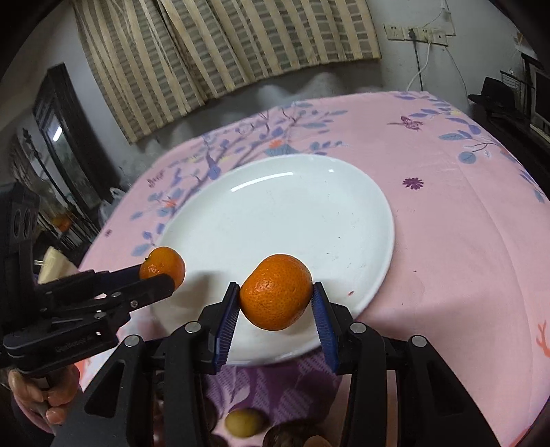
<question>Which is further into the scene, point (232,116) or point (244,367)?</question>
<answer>Looks like point (232,116).</answer>
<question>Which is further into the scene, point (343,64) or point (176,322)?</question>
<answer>Looks like point (343,64).</answer>
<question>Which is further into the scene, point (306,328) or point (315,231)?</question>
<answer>Looks like point (315,231).</answer>
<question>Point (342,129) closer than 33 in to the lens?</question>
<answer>yes</answer>
